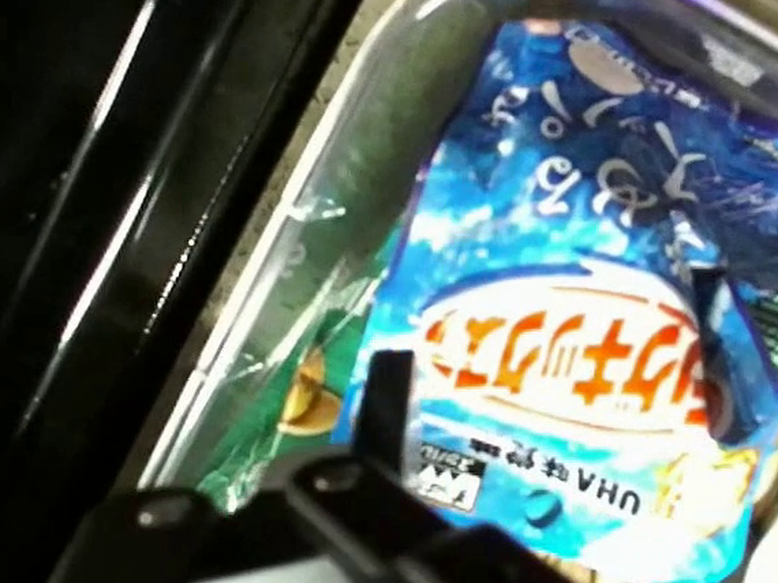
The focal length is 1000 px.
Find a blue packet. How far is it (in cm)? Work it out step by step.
Location: (624, 204)
Opposite edges: (404, 230), (766, 356)
Apparent size = sqrt((766 - 404)^2 + (356 - 230)^2) = 383 px
Physical size: about 7.1 cm
Depth = focal length * physical size / apparent size = 1000 * 7.1 / 383 = 18.5 cm
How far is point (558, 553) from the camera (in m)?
0.186
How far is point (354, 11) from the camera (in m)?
0.264
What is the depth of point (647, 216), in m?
0.182
